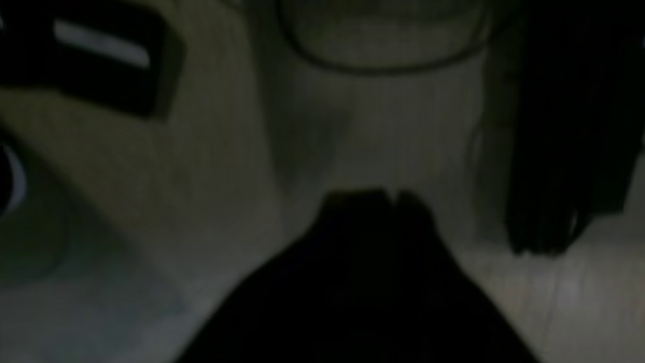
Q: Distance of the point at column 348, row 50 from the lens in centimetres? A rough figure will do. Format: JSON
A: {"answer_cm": 62}
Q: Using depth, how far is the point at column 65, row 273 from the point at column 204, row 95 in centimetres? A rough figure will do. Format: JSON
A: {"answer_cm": 37}
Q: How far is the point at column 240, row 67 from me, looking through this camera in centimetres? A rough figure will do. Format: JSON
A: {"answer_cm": 65}
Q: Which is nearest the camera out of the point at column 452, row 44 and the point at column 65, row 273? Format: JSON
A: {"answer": "point at column 452, row 44"}
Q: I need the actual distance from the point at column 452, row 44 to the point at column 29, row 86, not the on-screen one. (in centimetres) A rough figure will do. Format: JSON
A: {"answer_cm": 44}
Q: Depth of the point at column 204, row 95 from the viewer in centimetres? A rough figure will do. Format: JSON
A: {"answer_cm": 67}
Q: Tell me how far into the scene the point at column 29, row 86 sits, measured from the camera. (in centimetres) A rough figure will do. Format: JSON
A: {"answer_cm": 65}
